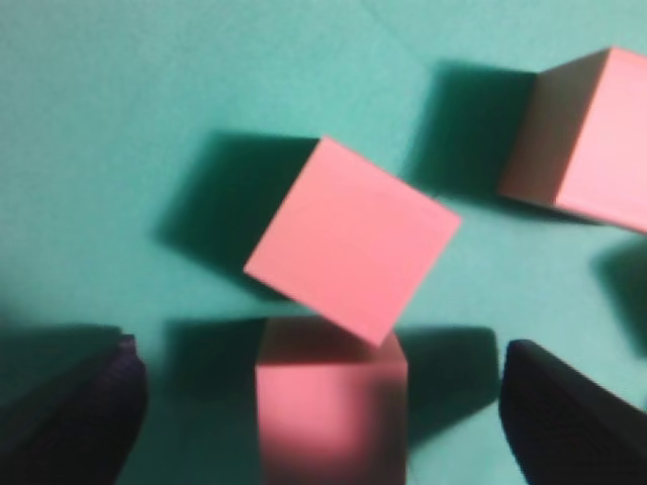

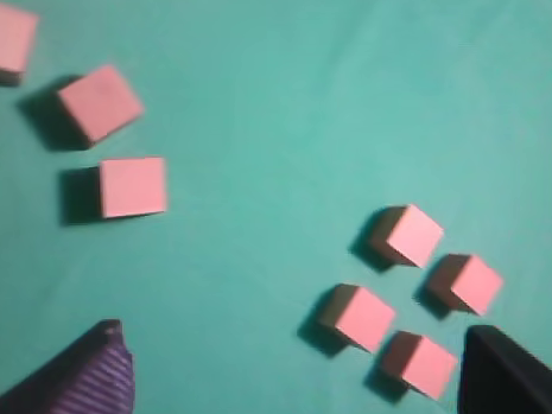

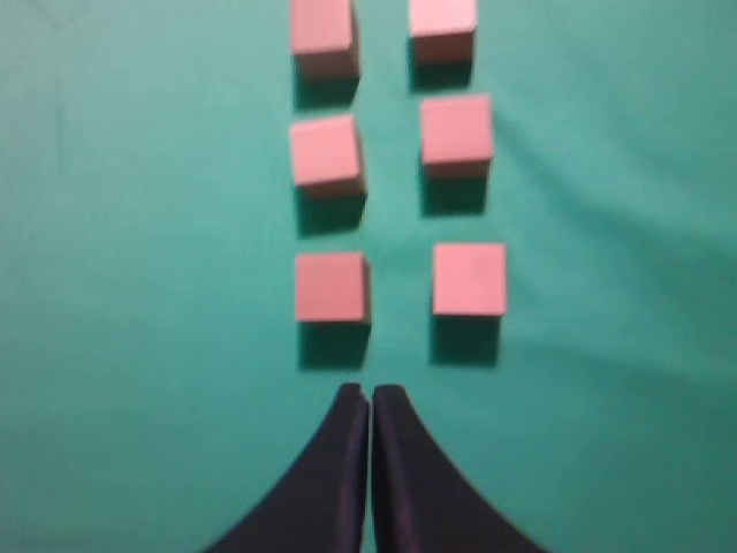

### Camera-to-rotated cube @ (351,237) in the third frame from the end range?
About 9.5 cm.

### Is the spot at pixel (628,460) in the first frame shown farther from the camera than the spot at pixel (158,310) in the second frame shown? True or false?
False.

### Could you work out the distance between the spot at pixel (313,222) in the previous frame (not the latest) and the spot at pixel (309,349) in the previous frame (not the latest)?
About 8.0 cm.

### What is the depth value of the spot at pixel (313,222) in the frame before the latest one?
About 37.6 cm.

